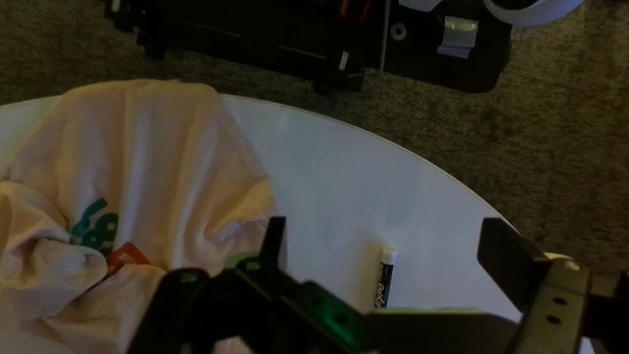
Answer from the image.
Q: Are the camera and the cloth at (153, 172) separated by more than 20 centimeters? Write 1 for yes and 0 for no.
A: 1
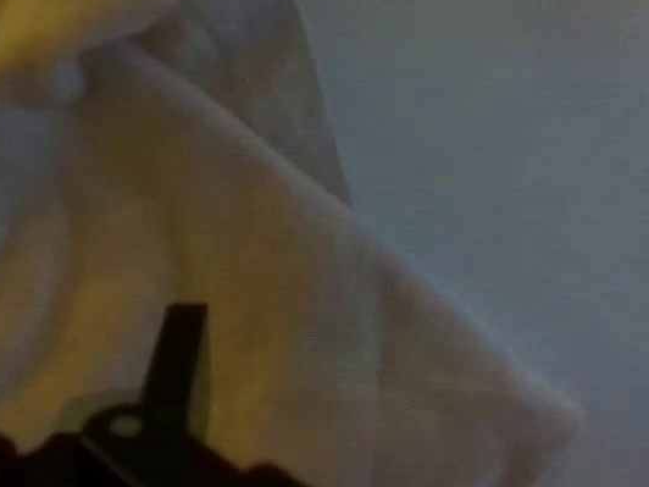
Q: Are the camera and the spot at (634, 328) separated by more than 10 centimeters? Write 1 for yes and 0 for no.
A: 1
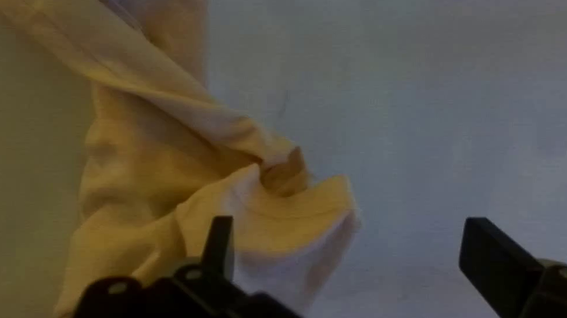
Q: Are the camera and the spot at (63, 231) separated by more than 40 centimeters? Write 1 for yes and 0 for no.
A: 0
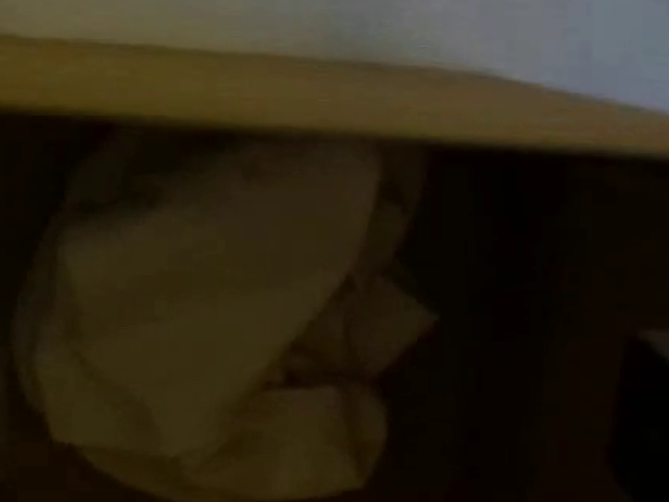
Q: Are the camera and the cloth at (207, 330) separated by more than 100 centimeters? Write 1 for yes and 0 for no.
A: 0
